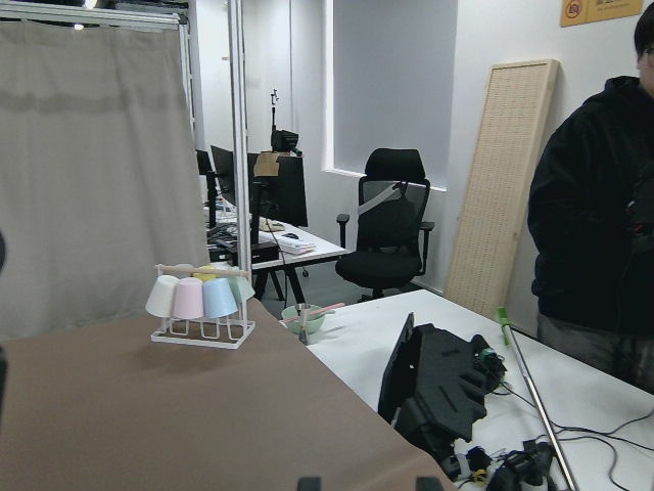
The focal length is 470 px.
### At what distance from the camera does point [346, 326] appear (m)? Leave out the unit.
1.5

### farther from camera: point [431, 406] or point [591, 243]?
point [591, 243]

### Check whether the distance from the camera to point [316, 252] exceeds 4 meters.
no

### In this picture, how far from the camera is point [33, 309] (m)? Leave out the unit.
1.7

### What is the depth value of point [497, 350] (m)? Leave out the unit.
1.3

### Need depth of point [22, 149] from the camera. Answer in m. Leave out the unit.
1.6

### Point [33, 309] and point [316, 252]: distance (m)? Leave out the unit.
1.2

